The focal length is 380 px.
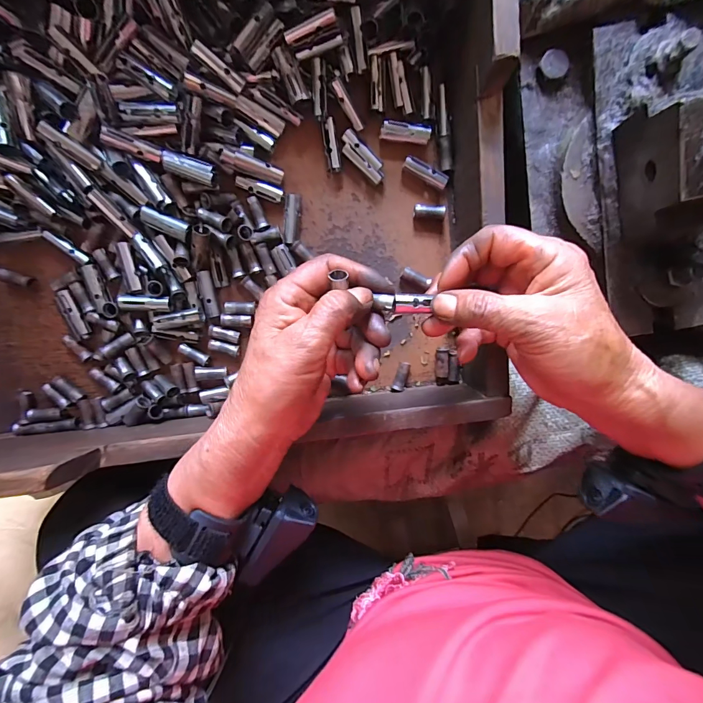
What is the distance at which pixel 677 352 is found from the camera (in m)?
0.327

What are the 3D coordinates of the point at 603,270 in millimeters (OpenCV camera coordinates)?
(181, -58, 275)

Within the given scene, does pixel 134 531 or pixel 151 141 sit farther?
pixel 151 141

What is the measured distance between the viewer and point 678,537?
34.1 cm

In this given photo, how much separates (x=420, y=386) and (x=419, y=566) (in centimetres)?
18.4

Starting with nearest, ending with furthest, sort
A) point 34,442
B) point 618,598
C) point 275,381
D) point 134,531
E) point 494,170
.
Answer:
point 275,381
point 134,531
point 494,170
point 34,442
point 618,598

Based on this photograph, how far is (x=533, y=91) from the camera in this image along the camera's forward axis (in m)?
0.271

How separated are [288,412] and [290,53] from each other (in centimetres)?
25.1

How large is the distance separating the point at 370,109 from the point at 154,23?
153 mm

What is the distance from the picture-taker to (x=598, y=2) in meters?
0.239

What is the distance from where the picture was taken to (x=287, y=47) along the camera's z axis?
269 mm

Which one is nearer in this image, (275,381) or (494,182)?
(275,381)

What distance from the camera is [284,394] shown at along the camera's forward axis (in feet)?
0.686

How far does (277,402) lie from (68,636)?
0.586ft

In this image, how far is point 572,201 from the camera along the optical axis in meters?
0.271

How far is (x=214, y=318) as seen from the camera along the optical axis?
0.311 metres

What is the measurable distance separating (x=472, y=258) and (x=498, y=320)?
1.76 inches

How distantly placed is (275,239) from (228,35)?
139 millimetres

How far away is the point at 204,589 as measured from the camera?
0.225 meters

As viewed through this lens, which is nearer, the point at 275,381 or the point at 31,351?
the point at 275,381

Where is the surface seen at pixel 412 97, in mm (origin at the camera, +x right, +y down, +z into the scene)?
(46, -192, 291)

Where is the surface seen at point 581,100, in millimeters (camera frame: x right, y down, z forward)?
(160, -174, 266)

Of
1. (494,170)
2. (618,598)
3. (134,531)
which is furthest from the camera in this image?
(618,598)
